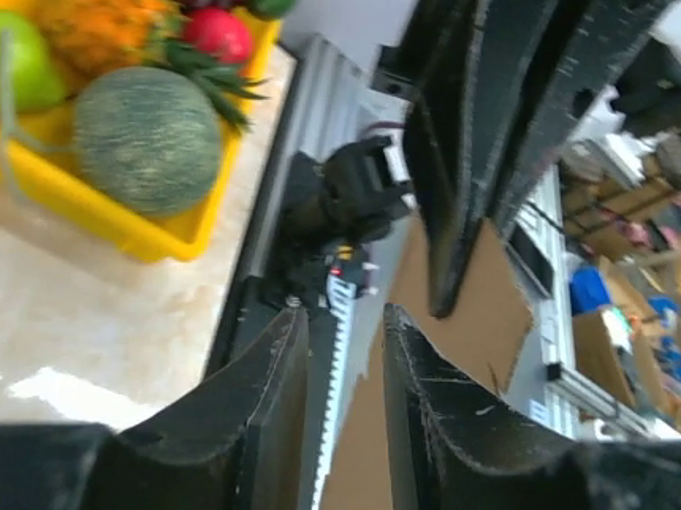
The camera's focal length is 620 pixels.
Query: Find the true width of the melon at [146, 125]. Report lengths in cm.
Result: About 10.5 cm
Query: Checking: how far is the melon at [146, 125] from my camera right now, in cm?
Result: About 43.4 cm
